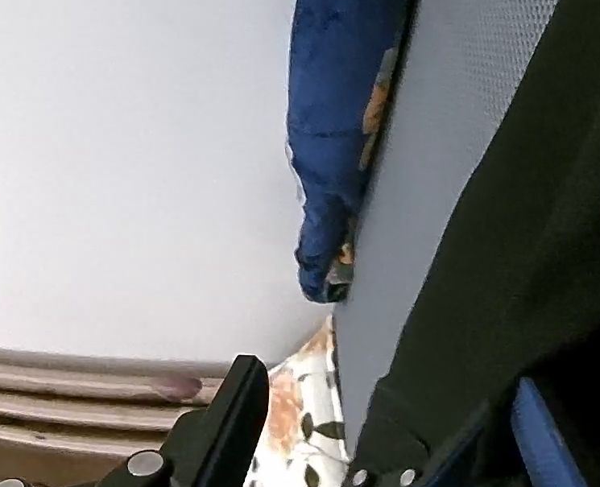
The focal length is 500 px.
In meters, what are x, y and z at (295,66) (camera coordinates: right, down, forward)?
(-0.007, -0.165, 0.441)

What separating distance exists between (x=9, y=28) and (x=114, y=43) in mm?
143

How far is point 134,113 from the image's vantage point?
60.2cm

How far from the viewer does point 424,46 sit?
339mm

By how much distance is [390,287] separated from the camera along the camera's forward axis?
458mm

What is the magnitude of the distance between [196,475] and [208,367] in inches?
50.38

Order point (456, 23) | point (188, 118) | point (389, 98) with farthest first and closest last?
point (188, 118), point (389, 98), point (456, 23)

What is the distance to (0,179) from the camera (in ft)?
2.217

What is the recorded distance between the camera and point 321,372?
0.906 metres

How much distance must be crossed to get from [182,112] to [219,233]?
260 mm

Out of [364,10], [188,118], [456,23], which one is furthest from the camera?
[188,118]

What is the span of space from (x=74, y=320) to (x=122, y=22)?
761mm

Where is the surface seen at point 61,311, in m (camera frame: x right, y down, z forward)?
(-0.540, 0.153, 1.005)

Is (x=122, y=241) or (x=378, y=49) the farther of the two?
(x=122, y=241)

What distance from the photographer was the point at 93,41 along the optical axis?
1.668ft

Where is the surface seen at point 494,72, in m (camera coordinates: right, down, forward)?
(0.094, -0.086, 0.219)

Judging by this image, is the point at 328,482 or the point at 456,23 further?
the point at 328,482

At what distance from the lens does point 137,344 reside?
3.786ft

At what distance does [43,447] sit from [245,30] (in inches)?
48.95

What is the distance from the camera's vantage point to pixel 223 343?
116.2 cm

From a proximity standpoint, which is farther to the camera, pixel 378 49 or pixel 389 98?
pixel 389 98

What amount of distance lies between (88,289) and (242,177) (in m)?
0.458

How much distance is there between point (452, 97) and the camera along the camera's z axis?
0.282 m
